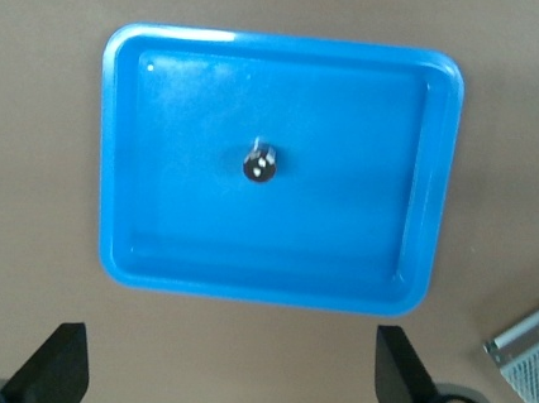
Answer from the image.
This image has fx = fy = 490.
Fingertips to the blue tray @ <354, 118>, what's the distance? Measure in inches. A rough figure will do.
14 in.
